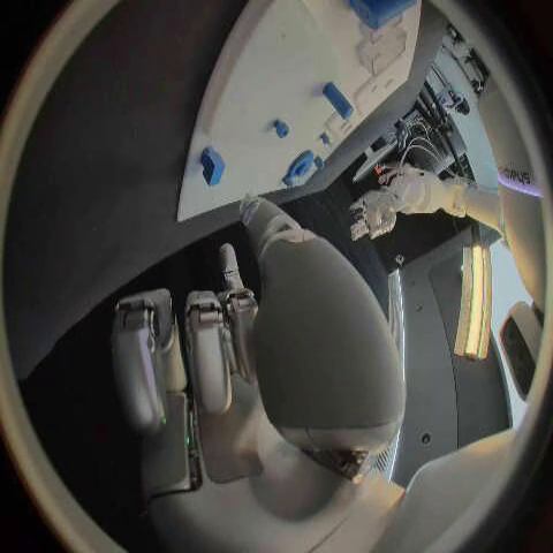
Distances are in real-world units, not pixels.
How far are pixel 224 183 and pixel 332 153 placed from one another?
13.57 inches

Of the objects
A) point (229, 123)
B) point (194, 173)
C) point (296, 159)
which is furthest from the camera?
point (296, 159)

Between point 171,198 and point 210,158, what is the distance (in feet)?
0.222

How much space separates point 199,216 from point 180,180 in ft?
0.293

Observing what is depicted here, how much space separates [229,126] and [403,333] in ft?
7.695

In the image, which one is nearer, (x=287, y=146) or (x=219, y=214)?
(x=287, y=146)

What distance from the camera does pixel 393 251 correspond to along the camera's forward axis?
2397 millimetres

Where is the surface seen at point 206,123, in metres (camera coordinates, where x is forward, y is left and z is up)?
(0.095, 0.052, 0.097)

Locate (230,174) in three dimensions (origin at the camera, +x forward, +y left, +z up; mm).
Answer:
(186, 54, 108)

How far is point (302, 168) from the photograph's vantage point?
0.285 m

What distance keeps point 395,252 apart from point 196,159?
3.293 meters

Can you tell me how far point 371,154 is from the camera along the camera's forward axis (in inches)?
48.43

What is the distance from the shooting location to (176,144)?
0.102 meters

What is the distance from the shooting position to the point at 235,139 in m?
0.125

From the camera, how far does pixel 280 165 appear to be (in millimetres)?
256

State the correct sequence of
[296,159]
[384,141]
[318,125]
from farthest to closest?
[384,141], [296,159], [318,125]

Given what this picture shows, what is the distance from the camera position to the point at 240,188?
23.5 cm

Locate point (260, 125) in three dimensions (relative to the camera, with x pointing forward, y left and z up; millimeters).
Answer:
(127, 11, 121)

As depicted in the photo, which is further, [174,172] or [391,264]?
[391,264]

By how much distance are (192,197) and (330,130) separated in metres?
0.262

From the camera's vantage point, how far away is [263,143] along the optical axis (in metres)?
0.158

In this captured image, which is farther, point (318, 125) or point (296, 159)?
point (296, 159)

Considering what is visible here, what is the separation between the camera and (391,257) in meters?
2.471
